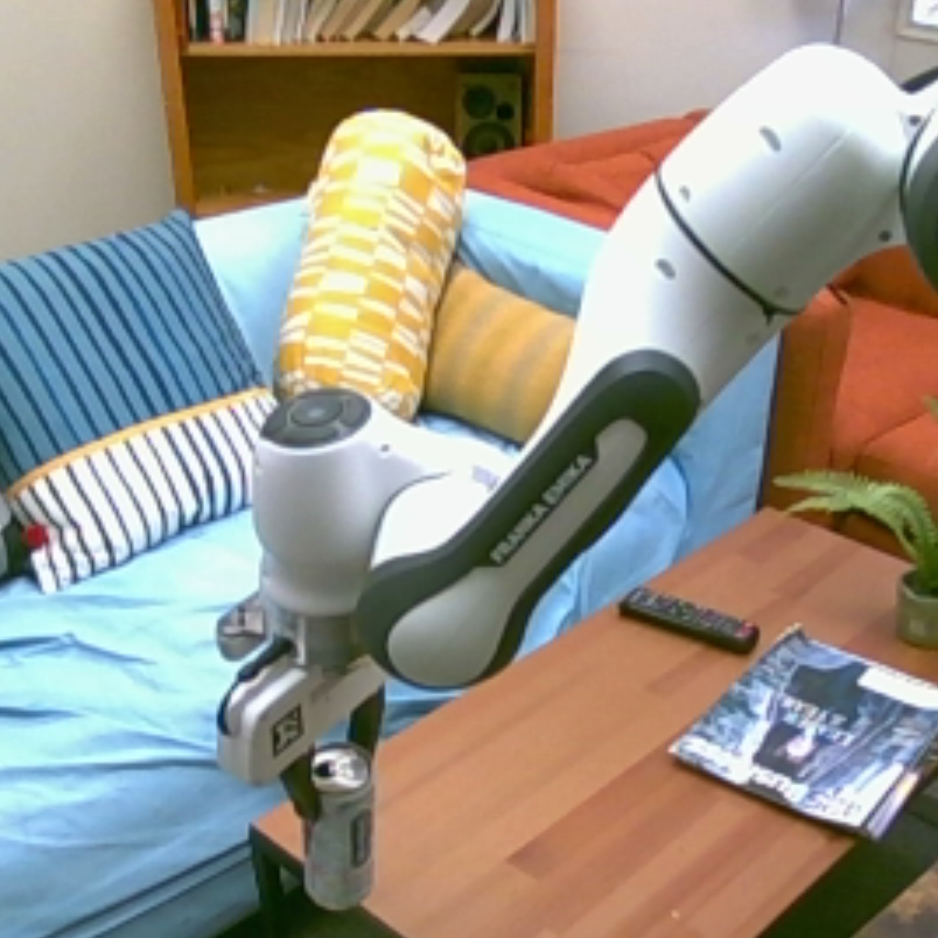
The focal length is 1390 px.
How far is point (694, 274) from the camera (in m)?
0.730
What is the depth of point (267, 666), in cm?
92.4
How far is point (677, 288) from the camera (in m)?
0.734
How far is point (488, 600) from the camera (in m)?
0.800
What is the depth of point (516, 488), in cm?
76.8
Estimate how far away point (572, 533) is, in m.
0.783
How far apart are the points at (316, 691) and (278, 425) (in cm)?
20.2
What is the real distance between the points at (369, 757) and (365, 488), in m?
0.293
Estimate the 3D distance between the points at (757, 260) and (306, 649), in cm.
39.4
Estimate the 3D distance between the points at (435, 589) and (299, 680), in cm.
18.4
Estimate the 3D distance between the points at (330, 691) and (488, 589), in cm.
22.6
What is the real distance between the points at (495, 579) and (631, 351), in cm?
14.9
